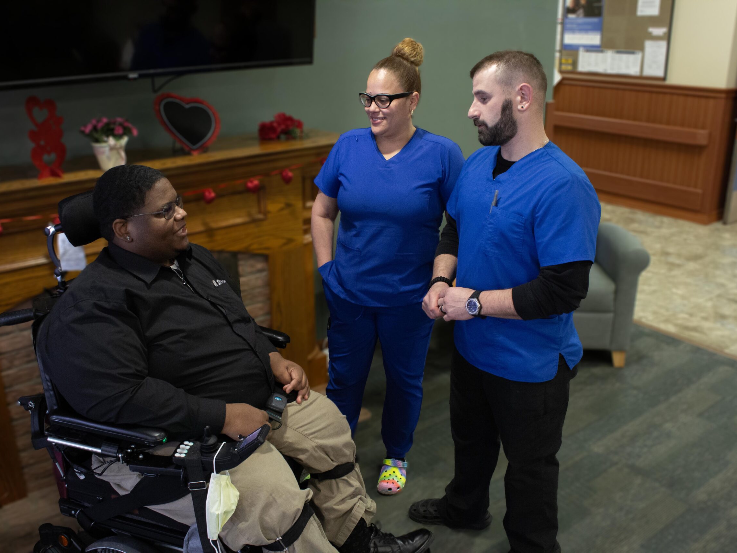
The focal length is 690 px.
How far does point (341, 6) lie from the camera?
3.02 m

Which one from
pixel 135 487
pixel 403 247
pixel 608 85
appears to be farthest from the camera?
pixel 608 85

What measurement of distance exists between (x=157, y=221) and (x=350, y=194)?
25.3 inches

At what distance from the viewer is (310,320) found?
3.04 m

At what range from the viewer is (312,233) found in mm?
2336

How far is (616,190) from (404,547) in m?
4.92

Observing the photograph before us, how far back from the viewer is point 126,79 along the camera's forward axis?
2.36 metres

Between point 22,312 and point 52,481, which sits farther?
point 52,481

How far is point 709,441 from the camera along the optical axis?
275 centimetres

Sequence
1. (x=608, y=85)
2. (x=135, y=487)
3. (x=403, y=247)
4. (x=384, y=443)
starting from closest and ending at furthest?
(x=135, y=487) → (x=403, y=247) → (x=384, y=443) → (x=608, y=85)

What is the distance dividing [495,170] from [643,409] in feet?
5.57

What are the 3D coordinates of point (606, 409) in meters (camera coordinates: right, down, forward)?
(1.02, 0.57, 2.97)

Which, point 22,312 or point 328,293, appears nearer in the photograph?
point 22,312

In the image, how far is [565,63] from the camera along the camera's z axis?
632cm

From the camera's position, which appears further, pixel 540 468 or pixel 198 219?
pixel 198 219

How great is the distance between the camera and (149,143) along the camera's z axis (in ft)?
8.74

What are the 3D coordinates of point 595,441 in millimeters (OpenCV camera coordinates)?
(903, 653, 2744)

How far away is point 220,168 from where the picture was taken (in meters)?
2.53

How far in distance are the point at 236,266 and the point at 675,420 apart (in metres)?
1.93

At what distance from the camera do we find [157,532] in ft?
5.55

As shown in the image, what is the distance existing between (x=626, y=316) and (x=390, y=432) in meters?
1.45

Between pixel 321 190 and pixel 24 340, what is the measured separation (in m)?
1.13

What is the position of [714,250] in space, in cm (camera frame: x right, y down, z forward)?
(251, -19, 502)
